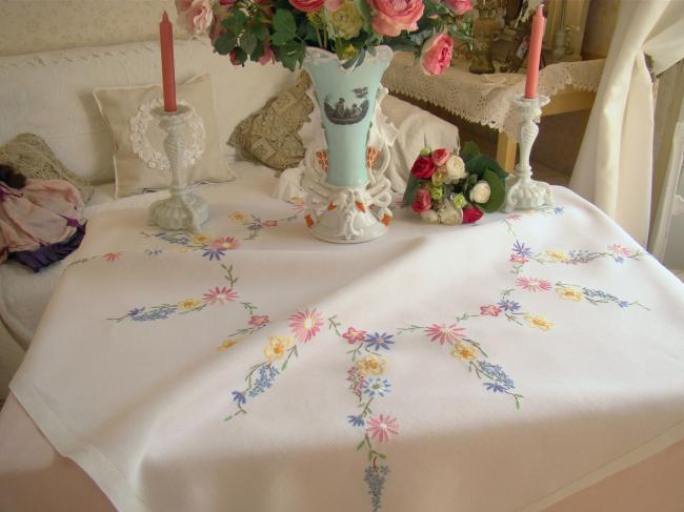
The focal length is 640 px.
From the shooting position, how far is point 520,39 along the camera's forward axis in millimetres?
2225

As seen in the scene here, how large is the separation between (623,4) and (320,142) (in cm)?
143

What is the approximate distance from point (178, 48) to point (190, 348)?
5.48 ft

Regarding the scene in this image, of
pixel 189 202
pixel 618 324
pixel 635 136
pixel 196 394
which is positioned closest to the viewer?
pixel 196 394

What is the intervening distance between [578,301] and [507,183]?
323 mm

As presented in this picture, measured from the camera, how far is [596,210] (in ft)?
3.98

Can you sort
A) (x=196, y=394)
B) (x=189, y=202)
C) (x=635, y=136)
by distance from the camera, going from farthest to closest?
(x=635, y=136), (x=189, y=202), (x=196, y=394)

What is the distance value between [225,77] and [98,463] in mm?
1838

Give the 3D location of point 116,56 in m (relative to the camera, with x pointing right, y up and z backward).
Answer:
(-0.76, 0.67, -2.16)

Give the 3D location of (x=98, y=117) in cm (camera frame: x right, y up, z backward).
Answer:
(-80, 46, -210)

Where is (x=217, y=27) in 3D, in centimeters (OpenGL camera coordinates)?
(-19, 35, -98)

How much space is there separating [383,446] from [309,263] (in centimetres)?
37

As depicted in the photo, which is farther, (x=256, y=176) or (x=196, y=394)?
(x=256, y=176)

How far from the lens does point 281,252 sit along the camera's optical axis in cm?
103

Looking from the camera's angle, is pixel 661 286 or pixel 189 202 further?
pixel 189 202

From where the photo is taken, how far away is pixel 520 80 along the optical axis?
6.90 feet

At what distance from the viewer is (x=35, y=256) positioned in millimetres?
1692

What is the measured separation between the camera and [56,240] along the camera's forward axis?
68.9 inches

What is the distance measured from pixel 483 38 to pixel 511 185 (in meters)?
1.29

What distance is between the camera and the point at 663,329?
88 cm

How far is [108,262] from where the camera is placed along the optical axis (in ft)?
3.42

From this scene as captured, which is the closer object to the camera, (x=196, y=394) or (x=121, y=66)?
(x=196, y=394)

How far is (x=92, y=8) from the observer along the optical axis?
227cm
